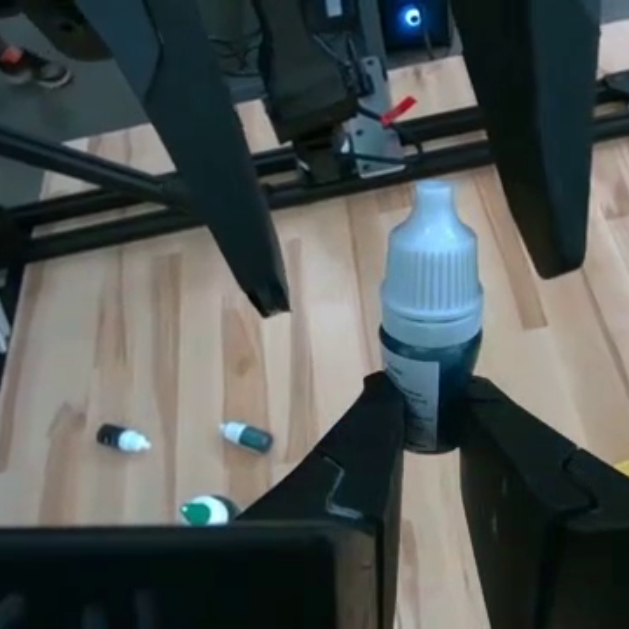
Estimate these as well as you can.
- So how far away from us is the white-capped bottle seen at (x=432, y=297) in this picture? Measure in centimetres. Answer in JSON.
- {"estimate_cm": 8.9}
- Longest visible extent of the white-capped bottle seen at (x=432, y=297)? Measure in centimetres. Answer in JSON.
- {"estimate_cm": 4.7}
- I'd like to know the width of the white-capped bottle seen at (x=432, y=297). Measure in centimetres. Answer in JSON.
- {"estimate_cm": 1.6}
